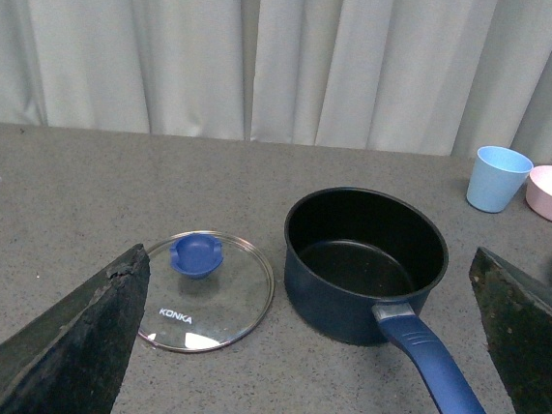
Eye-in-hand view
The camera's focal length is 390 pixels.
To line the gripper up with the lid at (x=210, y=290), it should move 0.078 m to the left and 0.249 m down.
From the hand's current position, the pot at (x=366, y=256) is to the right.
As far as I can tell, the lid at (x=210, y=290) is 0.432 m from the camera.
The pot lies ahead of the gripper tips, along the gripper axis, by 0.299 m.
